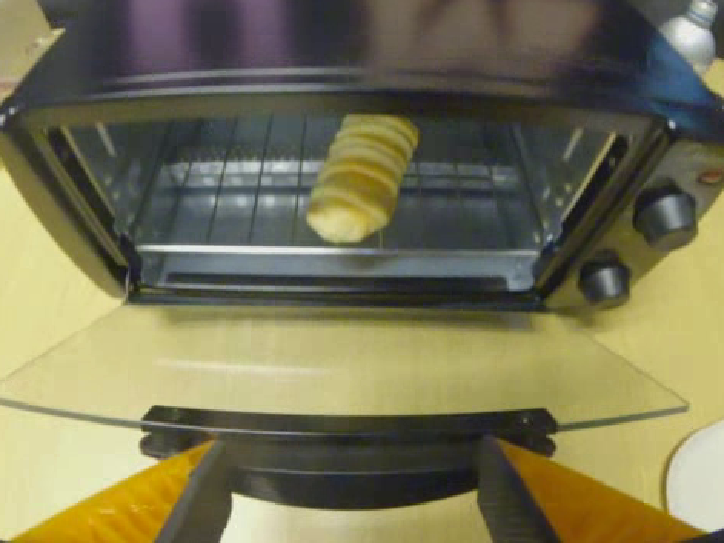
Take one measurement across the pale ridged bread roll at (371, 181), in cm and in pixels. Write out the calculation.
Physical size ≈ 4.6 cm
Endpoints: (323, 165), (399, 191)
Apparent size = √((399 - 323)² + (191 - 165)²) = 80 px
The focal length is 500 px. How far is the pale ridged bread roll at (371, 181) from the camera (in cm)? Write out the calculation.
Distance from the camera = focal length × physical size / apparent size = 500 × 4.6 / 80 = 28.8 cm
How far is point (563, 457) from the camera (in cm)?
28.0
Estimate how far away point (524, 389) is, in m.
0.310
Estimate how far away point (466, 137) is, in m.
0.379
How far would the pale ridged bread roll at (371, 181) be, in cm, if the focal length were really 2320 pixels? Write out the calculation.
Distance from the camera = focal length × physical size / apparent size = 2320 × 4.6 / 80 = 133.4 cm
